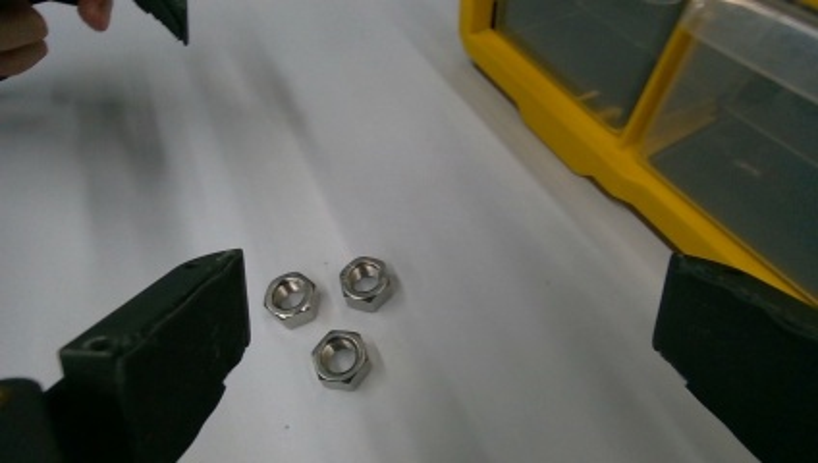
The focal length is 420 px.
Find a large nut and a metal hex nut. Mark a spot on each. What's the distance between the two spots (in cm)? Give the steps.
Large nut: at (290, 298), depth: about 19.0 cm
Metal hex nut: at (365, 298), depth: about 18.0 cm
Difference in the image plane: about 3.5 cm
Depth difference = 19.0 - 18.0 = 1.0 cm
Straight-line distance = sqrt(difference in the image plane^2 + depth difference^2) = sqrt(3.5^2 + 1.0^2) = 3.6 cm
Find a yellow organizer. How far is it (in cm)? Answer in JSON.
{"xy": [649, 85], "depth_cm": 17.3}
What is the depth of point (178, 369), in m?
0.065
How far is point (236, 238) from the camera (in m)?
0.215
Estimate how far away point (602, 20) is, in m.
0.190
